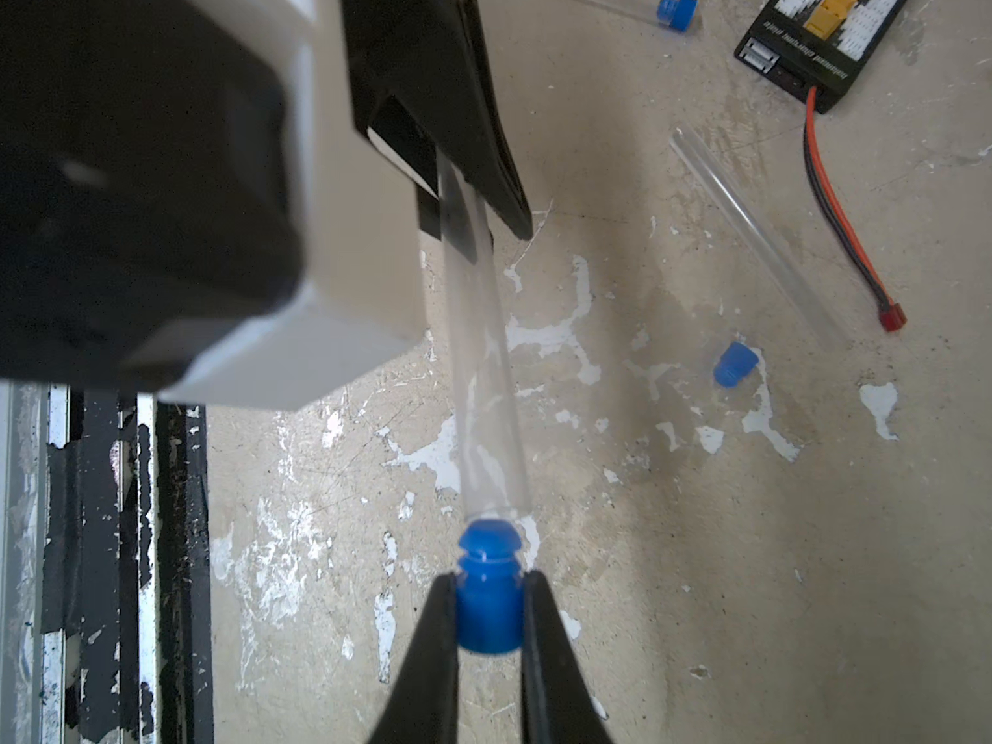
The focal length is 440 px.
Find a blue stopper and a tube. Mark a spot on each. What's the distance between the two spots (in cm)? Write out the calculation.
Blue stopper: at (491, 572), depth ≈ 8.5 cm
Tube: at (690, 147), depth ≈ 26.5 cm
Difference across the image ≈ 19.9 cm
Depth difference = 26.5 - 8.5 = 18.0 cm
Straight-line distance = √(difference across the image² + depth difference²) = √(19.9² + 18.0²) = 26.8 cm
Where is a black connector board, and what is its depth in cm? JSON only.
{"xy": [816, 33], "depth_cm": 26.3}
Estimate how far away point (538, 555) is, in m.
0.234
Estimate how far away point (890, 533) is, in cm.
23.3
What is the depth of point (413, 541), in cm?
23.6
